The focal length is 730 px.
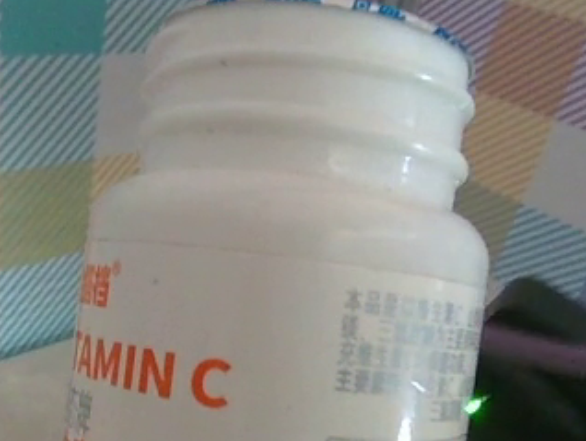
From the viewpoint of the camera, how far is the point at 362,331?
2.57 inches

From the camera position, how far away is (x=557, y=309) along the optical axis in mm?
277

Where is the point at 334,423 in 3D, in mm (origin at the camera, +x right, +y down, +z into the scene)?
(4, 18, 64)

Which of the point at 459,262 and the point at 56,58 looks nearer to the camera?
the point at 459,262

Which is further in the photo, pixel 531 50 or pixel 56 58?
pixel 531 50

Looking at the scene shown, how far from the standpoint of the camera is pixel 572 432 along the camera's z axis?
0.870 feet

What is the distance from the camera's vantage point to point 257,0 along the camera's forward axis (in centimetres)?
7.0

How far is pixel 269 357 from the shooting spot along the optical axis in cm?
6.3

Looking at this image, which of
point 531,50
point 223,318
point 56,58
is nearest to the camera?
point 223,318

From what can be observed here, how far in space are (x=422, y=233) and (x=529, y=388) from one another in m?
0.221

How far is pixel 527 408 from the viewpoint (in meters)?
0.268

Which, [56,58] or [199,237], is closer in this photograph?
[199,237]

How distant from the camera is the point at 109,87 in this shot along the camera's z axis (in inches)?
23.29

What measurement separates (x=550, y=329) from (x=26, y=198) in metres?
0.437

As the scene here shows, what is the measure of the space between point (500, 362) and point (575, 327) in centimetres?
3.0

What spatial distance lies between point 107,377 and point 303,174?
0.027 metres

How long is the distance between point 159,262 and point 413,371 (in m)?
0.026

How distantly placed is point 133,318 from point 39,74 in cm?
51.8

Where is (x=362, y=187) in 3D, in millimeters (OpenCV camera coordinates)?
(6, -3, 70)

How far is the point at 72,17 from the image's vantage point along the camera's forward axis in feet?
1.779

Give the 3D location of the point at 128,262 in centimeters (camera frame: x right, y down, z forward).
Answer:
(-1.6, 0.4, 6.9)

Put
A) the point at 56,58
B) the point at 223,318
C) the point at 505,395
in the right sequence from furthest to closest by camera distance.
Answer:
1. the point at 56,58
2. the point at 505,395
3. the point at 223,318

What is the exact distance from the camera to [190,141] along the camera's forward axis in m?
0.071
